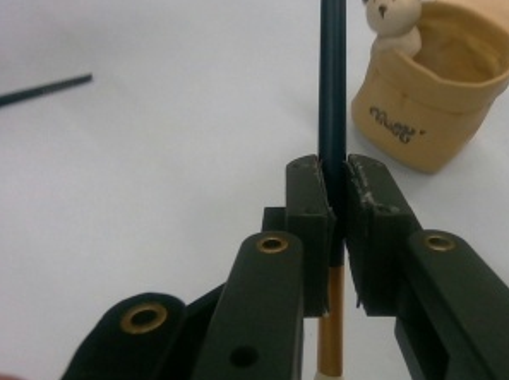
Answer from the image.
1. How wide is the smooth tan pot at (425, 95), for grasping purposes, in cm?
6.6 centimetres.
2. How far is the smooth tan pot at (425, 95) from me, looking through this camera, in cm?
19.6 centimetres.
